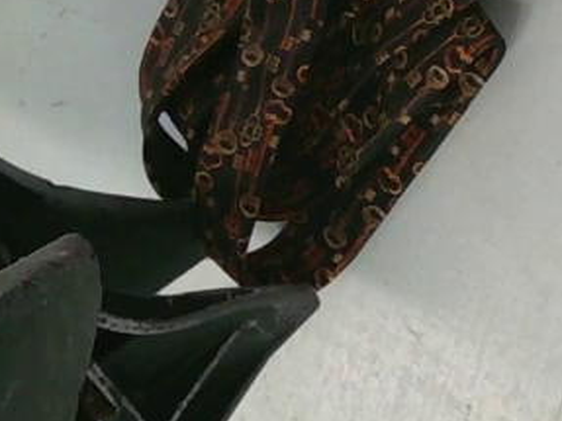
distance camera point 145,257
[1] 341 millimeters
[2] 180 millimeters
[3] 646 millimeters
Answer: [1] 341 millimeters
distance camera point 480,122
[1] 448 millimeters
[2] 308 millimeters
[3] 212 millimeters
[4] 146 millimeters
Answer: [2] 308 millimeters
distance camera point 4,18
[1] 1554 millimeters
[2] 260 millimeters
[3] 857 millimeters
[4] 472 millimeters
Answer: [4] 472 millimeters
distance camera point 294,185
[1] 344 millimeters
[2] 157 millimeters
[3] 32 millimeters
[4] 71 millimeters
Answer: [1] 344 millimeters
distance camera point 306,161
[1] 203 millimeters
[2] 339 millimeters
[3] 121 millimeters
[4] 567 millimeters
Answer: [2] 339 millimeters
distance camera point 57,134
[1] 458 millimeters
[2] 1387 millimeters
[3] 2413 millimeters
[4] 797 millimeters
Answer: [1] 458 millimeters
